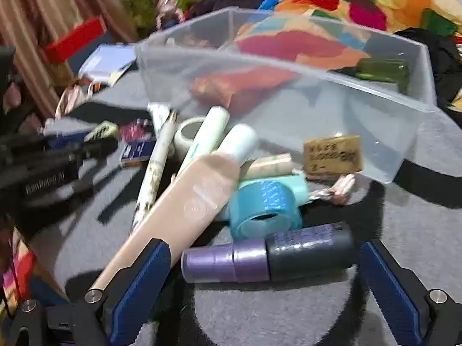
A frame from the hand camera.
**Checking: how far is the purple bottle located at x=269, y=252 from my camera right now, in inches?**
About 4.6 in.

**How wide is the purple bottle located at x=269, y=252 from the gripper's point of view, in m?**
0.022 m or so.

